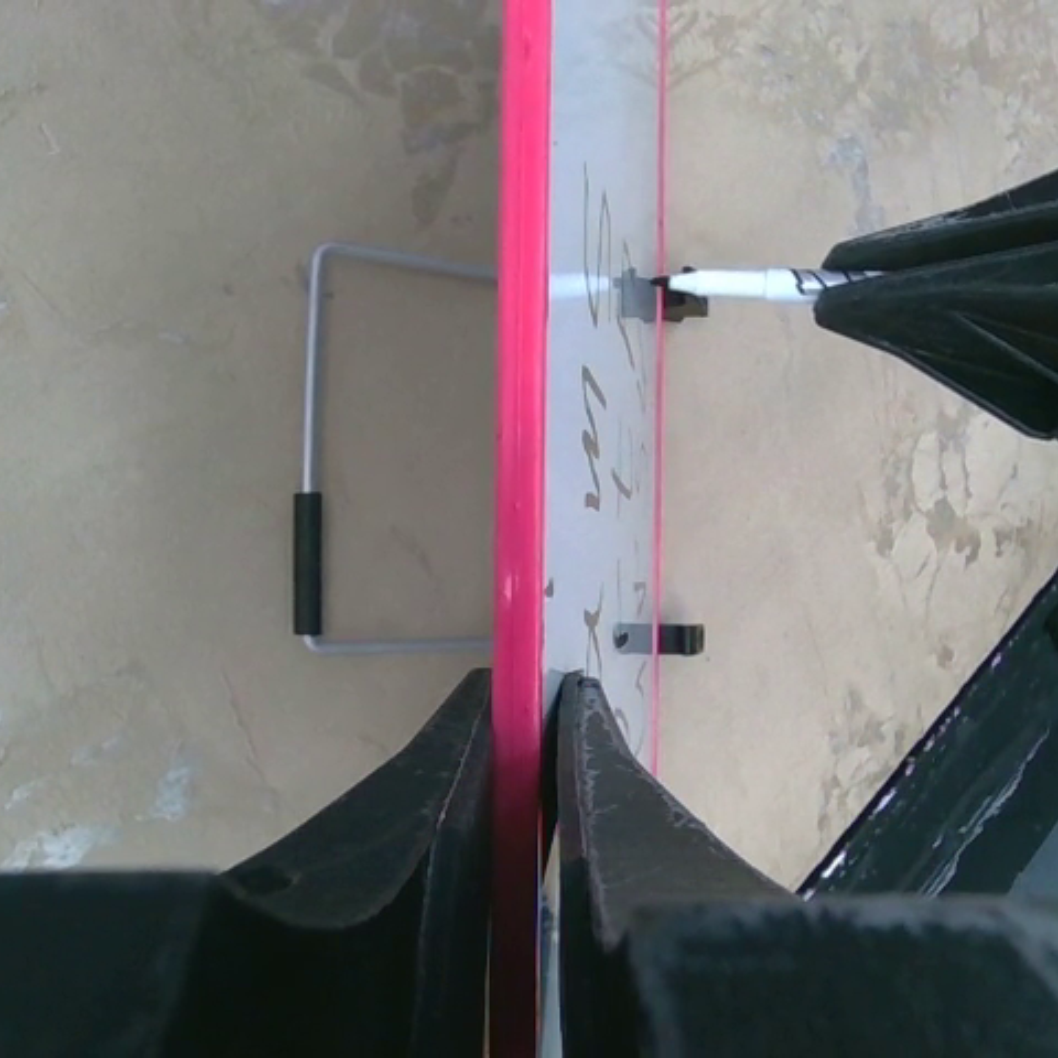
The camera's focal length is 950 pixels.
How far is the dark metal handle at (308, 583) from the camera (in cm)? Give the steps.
True span ≈ 5.3 cm
Edges: (308, 492), (308, 633)
Span in pixels = 633 - 492 = 141 px
Depth = focal length * true span / span in pixels = 950 * 5.3 / 141 = 35.7 cm
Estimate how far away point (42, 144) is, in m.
0.313
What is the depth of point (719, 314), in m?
0.453
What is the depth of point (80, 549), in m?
0.319
